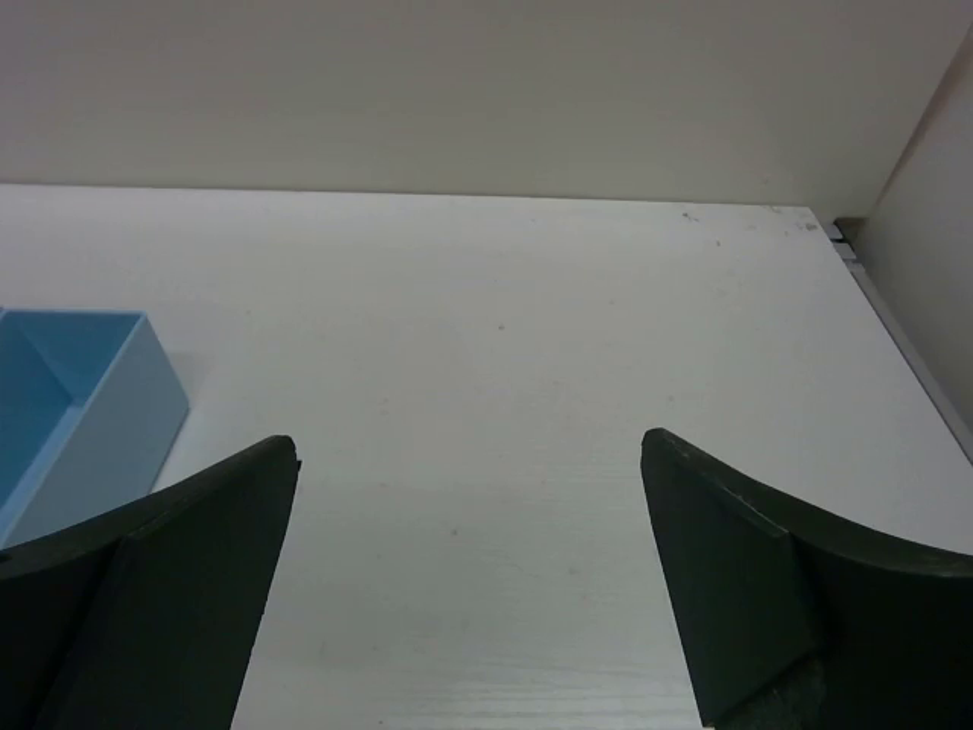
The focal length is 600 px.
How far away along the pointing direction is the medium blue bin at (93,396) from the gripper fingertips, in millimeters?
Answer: 81 millimeters.
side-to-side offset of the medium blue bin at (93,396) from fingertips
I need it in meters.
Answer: 0.171 meters left.
